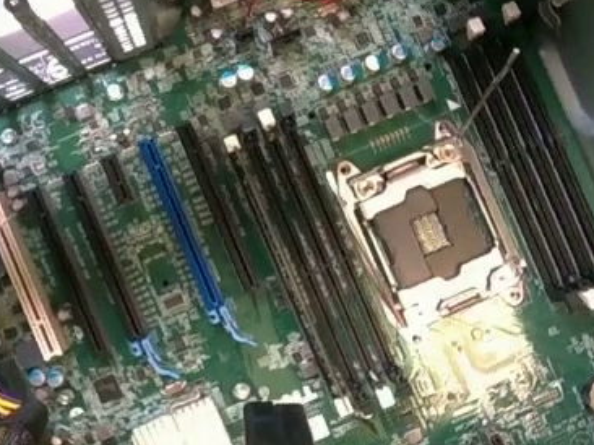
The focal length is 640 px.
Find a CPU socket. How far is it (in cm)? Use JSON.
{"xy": [424, 213], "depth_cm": 32.7}
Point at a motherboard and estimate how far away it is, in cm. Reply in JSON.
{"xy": [268, 208], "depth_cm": 32.6}
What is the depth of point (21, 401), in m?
0.283
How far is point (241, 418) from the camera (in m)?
0.322
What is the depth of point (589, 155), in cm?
32.9
